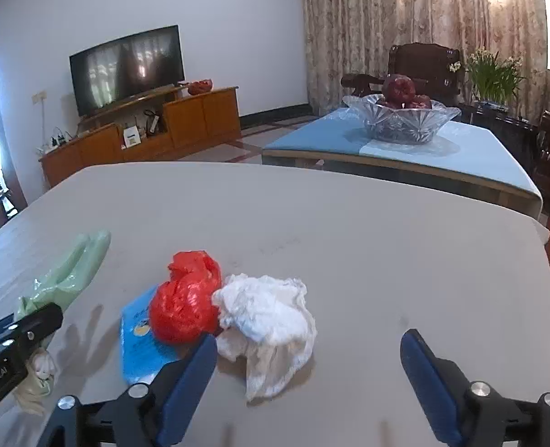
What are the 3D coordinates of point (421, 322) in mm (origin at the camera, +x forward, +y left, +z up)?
(170, -104, -69)

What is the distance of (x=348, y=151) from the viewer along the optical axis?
50.7 cm

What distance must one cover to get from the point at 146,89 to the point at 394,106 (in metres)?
2.620

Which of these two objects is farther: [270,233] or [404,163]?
[404,163]

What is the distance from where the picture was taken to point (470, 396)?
0.052 meters

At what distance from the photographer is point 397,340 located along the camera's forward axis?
0.532ft

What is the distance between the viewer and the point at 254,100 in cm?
332.4

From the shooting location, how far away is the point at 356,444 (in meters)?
0.108

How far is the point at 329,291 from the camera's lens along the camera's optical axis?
21.1cm

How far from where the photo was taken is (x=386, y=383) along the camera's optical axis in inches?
5.39

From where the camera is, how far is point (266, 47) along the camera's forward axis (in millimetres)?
3102

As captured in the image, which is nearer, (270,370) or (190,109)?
(270,370)

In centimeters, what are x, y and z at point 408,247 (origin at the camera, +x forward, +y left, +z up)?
(24.4, -12.7, -2.1)

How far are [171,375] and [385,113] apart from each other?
1.848ft

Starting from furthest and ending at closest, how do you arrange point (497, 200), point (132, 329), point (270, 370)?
point (497, 200) > point (132, 329) > point (270, 370)

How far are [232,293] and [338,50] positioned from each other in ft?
12.107

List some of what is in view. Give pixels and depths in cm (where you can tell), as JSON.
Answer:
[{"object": "red plastic bag", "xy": [185, 298], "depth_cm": 17.5}, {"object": "blue cloth", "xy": [467, 148], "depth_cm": 51.8}, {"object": "TV", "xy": [126, 71], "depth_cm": 214.6}, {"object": "glass fruit bowl", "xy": [401, 119]}, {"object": "blue tube", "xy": [141, 349], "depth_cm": 17.1}, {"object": "crumpled white tissue", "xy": [267, 317], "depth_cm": 14.7}]

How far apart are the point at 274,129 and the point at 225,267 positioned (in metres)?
3.126
